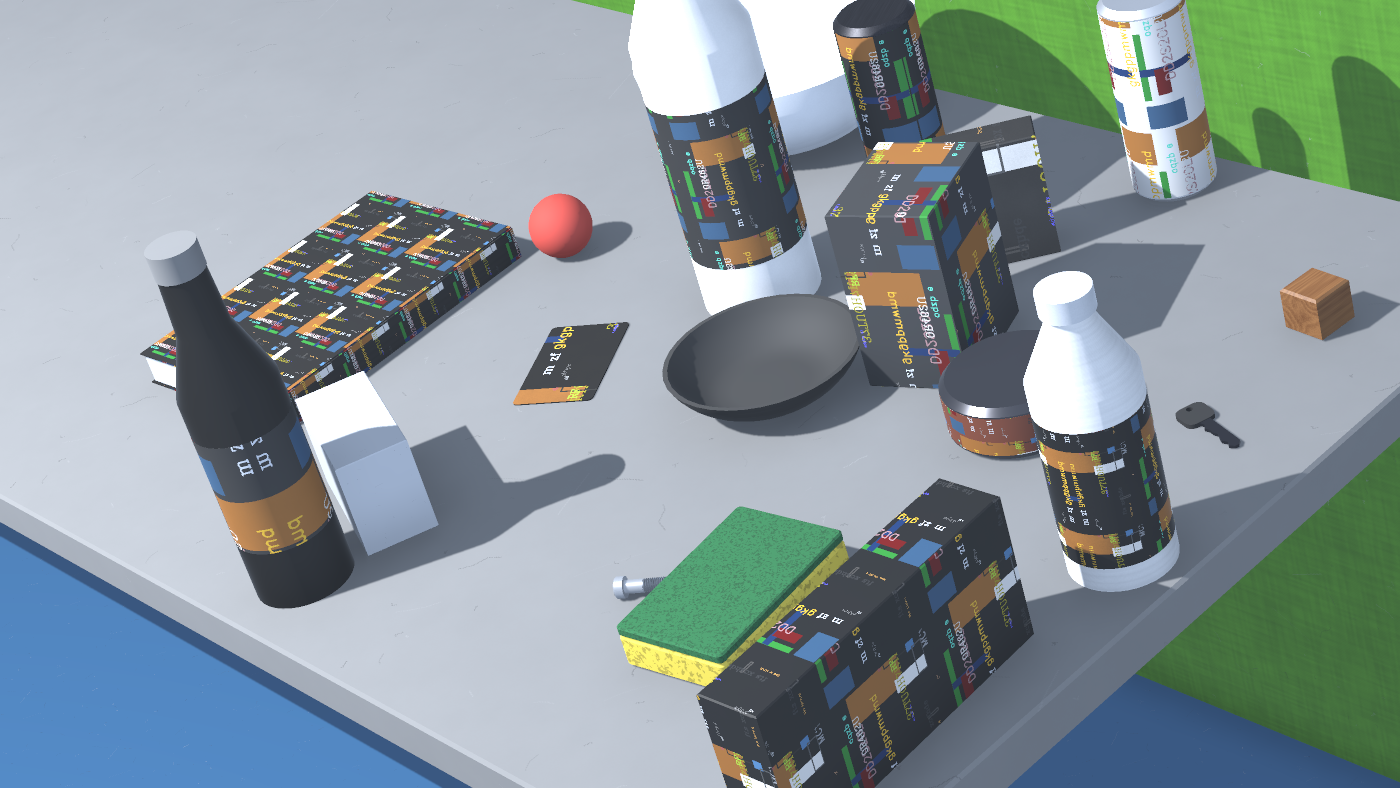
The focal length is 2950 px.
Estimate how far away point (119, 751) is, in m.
2.702
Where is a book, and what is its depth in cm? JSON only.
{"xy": [358, 289], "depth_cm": 196.3}
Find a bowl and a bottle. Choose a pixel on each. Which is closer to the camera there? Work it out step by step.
Bowl: pixel (762, 357), depth ≈ 179.9 cm
Bottle: pixel (1097, 442), depth ≈ 147.6 cm
Depths: 147.6 < 179.9
Answer: bottle
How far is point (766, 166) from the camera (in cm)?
179.6
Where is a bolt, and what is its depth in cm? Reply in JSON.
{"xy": [633, 585], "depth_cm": 162.6}
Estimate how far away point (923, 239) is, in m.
1.666
